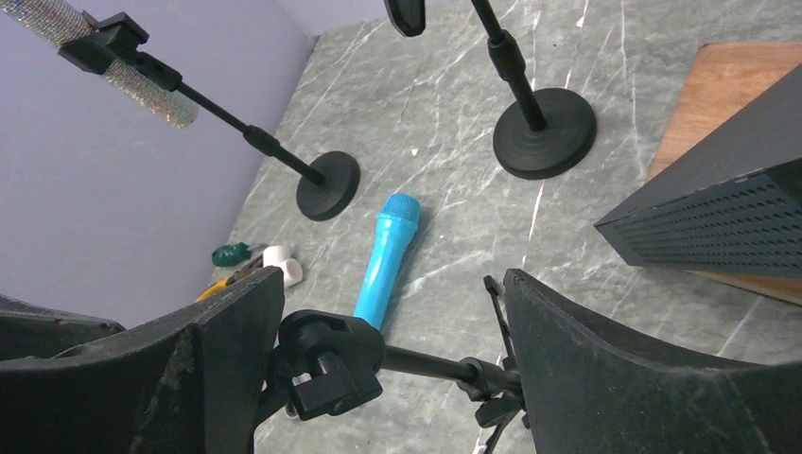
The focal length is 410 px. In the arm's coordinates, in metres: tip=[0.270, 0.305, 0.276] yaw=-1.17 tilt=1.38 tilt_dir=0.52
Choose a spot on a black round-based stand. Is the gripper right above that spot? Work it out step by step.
Black round-based stand: at (535, 153)
Where the gripper would land: (564, 369)
Offset right in the picture ~ 0.010 m, ignoring height (the point only appears left of the landing spot because of the viewpoint)
Offset up in the picture ~ 0.213 m
Picture right, in the arm's axes = (cos(yaw), sin(yaw)) = (cos(-1.17), sin(-1.17)) = (0.390, -0.921)
Picture up, in the arm's axes = (-sin(yaw), cos(yaw)) = (0.921, 0.390)
Move = offset right * picture right + offset up * picture up = 0.010 * (0.390, -0.921) + 0.213 * (0.921, 0.390) = (0.200, 0.074) m
Target = tip + move = (0.270, 0.305) + (0.200, 0.074) = (0.470, 0.379) m
Distance to move = sqrt(0.200**2 + 0.074**2) = 0.213 m
Lined up (within 0.02 m)? 0.213 >= 0.02, so no
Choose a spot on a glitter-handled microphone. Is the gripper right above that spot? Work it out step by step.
Glitter-handled microphone: at (95, 43)
Where the gripper would land: (564, 369)
Offset right in the picture ~ -0.286 m
Offset up in the picture ~ 0.256 m
Picture right, in the arm's axes = (cos(yaw), sin(yaw)) = (cos(-1.17), sin(-1.17)) = (0.390, -0.921)
Picture up, in the arm's axes = (-sin(yaw), cos(yaw)) = (0.921, 0.390)
Move = offset right * picture right + offset up * picture up = -0.286 * (0.390, -0.921) + 0.256 * (0.921, 0.390) = (0.124, 0.363) m
Target = tip + move = (0.270, 0.305) + (0.124, 0.363) = (0.394, 0.668) m
Distance to move = sqrt(0.124**2 + 0.363**2) = 0.384 m
Lined up (within 0.02 m)? 0.384 >= 0.02, so no
